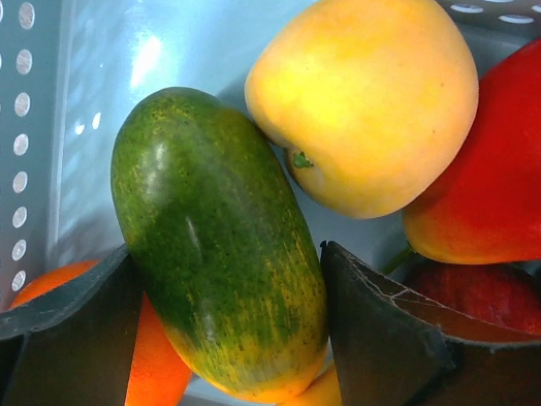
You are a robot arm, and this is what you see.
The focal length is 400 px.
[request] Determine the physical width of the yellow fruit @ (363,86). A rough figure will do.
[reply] ~55 millimeters
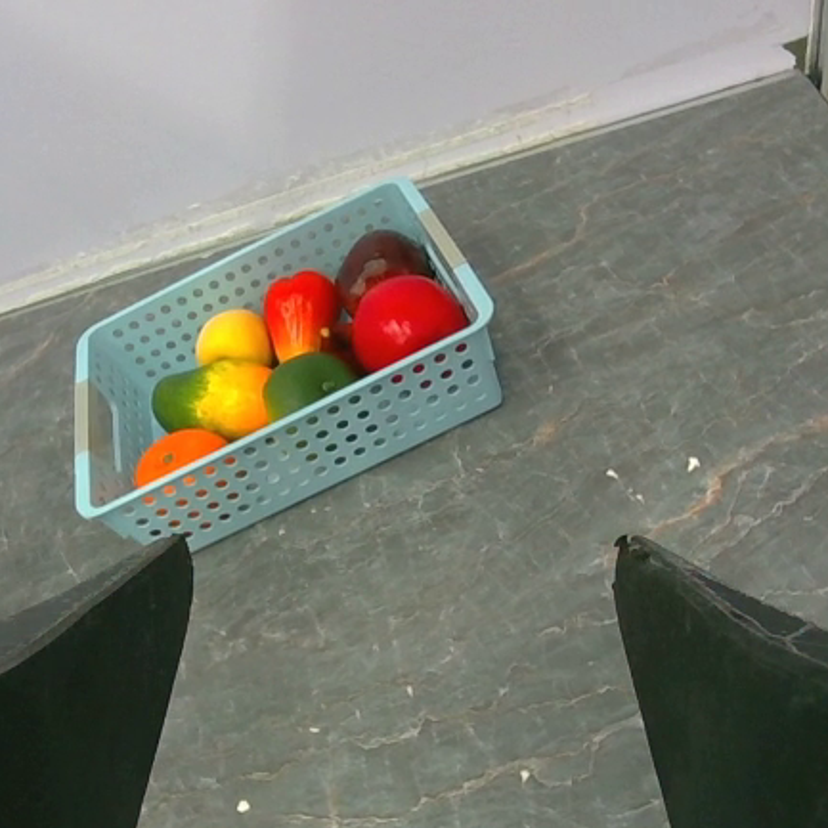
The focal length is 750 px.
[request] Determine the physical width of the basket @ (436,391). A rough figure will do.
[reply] ~295 millimeters
